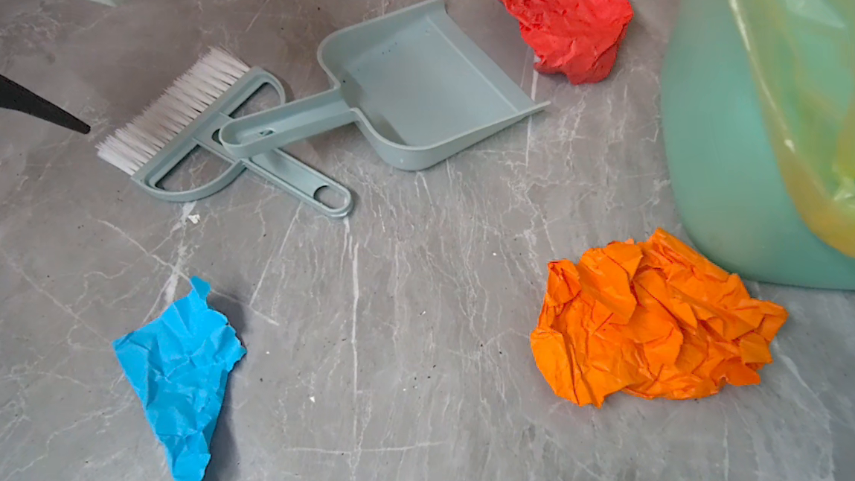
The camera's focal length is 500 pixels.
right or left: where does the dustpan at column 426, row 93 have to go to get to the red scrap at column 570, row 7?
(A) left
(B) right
(B) right

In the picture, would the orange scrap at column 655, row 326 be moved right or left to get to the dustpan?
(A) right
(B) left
(B) left

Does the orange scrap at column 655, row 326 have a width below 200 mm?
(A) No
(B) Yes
(B) Yes

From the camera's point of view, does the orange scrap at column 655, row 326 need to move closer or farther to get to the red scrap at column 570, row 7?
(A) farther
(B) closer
(A) farther

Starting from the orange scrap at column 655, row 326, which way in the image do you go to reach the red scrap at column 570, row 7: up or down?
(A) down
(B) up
(B) up

